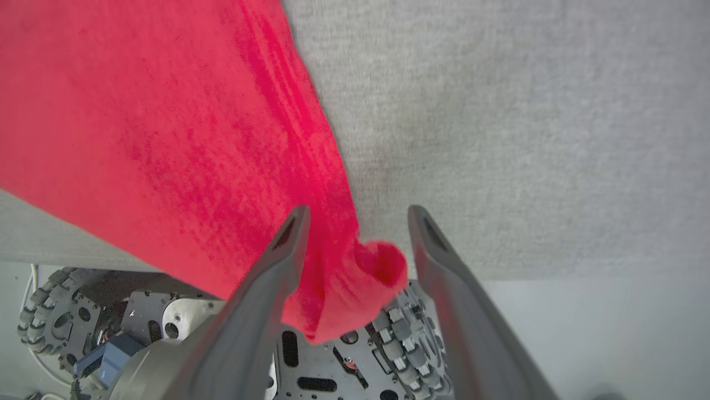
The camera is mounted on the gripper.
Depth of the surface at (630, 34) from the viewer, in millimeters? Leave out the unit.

92

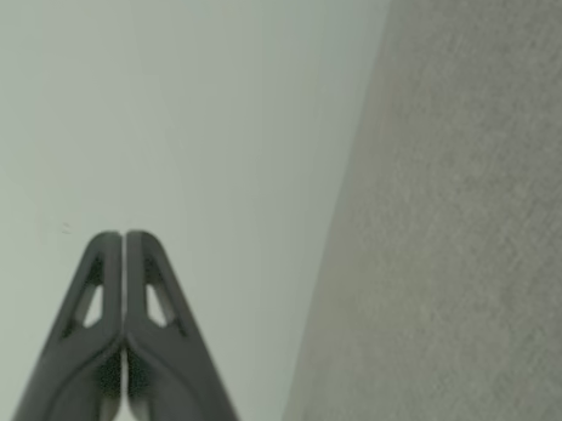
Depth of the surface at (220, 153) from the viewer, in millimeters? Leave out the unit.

644

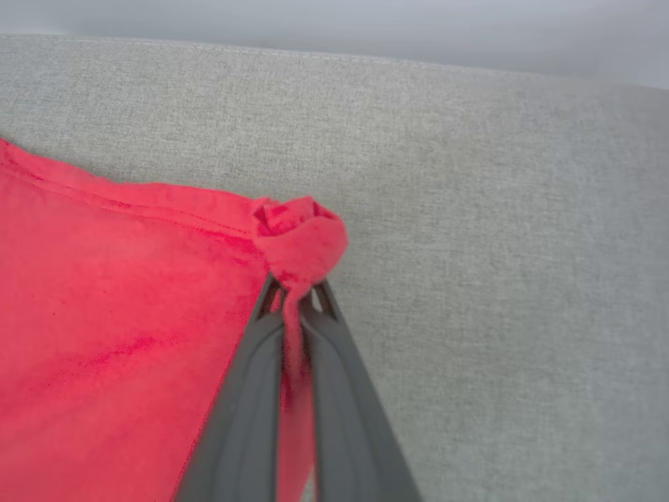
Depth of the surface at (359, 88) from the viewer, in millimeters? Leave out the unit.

200

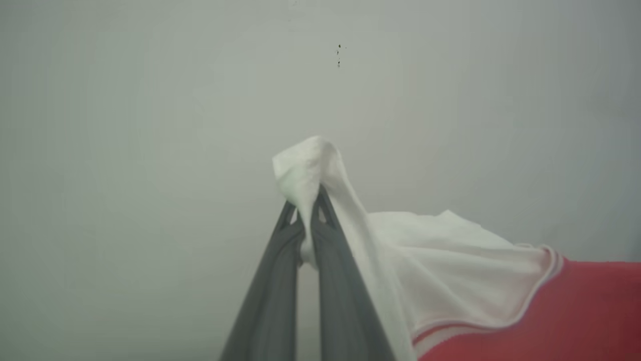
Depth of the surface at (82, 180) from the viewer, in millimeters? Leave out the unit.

410

